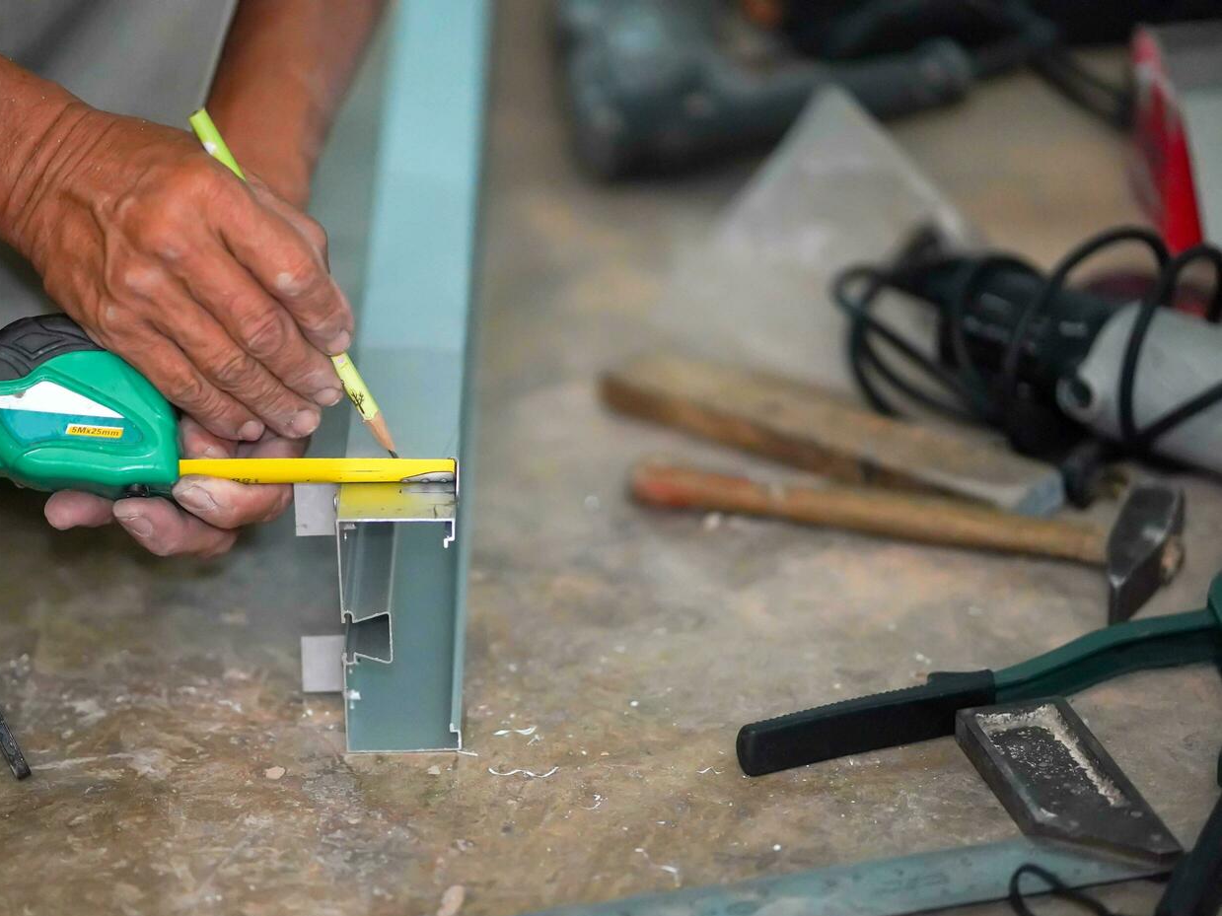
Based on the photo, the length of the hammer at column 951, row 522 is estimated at 0.269 m.
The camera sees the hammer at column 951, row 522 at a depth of 0.999 m.
